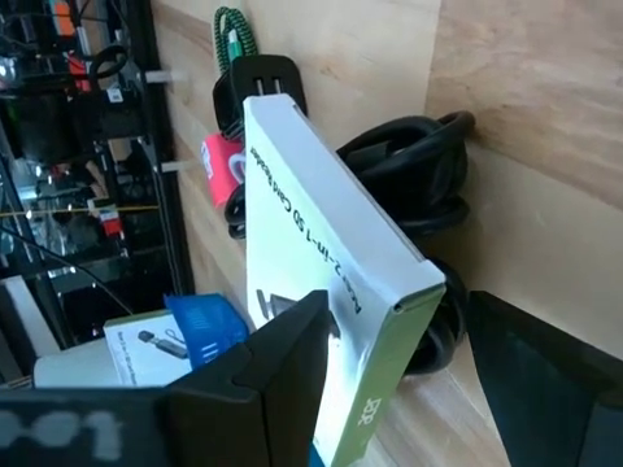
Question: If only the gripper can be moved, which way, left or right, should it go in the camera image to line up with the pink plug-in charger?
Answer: Left.

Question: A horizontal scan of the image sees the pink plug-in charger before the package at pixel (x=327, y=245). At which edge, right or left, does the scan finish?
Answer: Right.

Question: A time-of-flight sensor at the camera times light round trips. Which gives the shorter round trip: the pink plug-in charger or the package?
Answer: The package.

